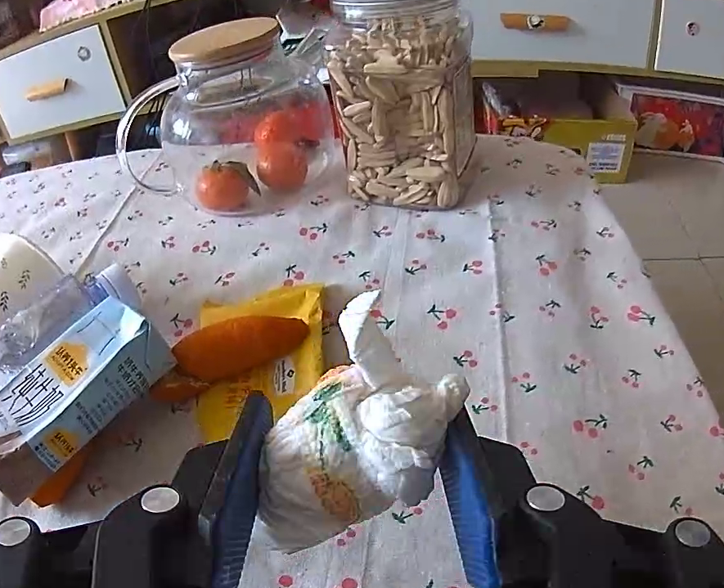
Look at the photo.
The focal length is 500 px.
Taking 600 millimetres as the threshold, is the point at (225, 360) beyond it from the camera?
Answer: No.
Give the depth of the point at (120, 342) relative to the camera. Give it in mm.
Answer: Approximately 232 millimetres.
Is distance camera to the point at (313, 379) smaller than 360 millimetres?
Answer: Yes.
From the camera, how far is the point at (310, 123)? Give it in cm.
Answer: About 36 centimetres.
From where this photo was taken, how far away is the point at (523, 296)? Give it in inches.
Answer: Looks like 11 inches.
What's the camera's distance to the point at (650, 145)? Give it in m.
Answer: That's 0.93 metres.
